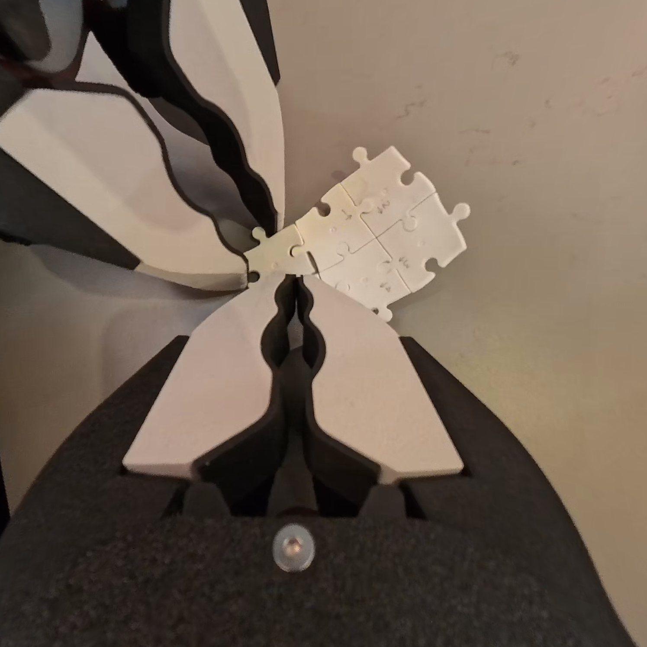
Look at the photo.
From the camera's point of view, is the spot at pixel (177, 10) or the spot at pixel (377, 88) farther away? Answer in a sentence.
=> The spot at pixel (377, 88) sits farther back.
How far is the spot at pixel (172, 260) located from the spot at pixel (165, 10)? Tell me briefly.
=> Approximately 5.9 centimetres.
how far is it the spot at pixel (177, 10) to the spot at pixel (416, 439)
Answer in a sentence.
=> I get 10.8 centimetres.
